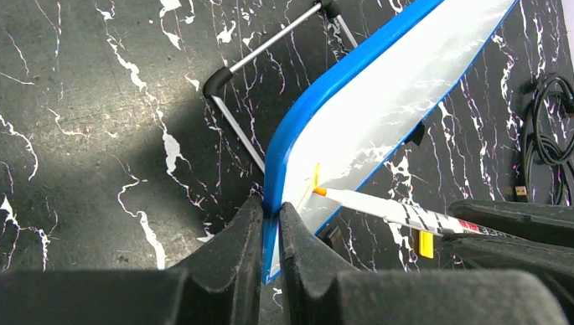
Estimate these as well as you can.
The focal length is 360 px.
the point at [369, 262] distance from lens	36 cm
the point at [18, 123] distance from lens	20 cm
the point at [371, 228] distance from lens	36 cm
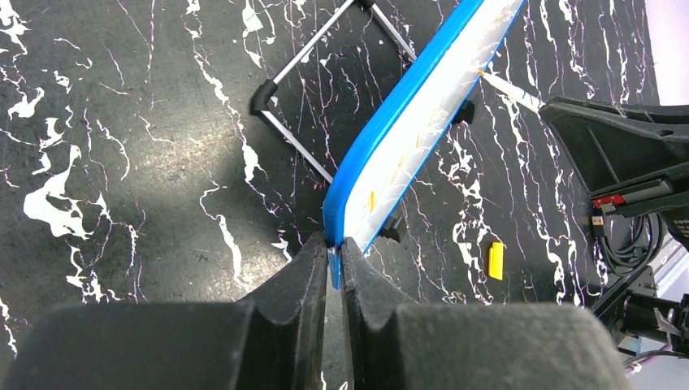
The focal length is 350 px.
the point at [297, 126] distance from lens	29 cm
the point at [413, 268] distance from lens	35 cm
the point at [279, 302] distance from lens	8 cm
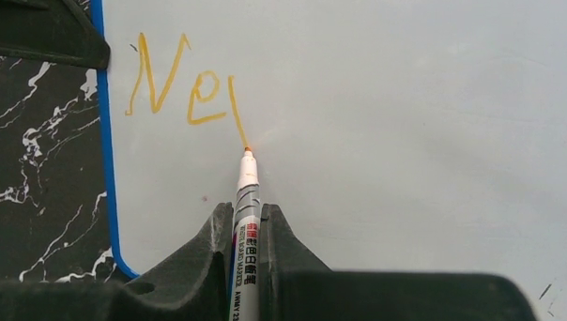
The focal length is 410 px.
the point at [50, 201] distance from lens	32 cm
the point at [19, 46] distance from lens	17 cm
the point at [147, 127] distance from lens	21 cm
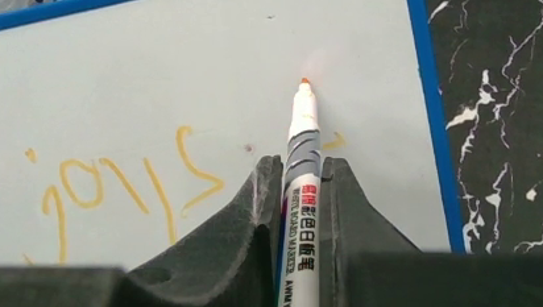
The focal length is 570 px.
the point at [119, 225] distance from lens	25 cm
the point at [29, 233] distance from lens	26 cm
the point at [227, 229] distance from lens	10 cm
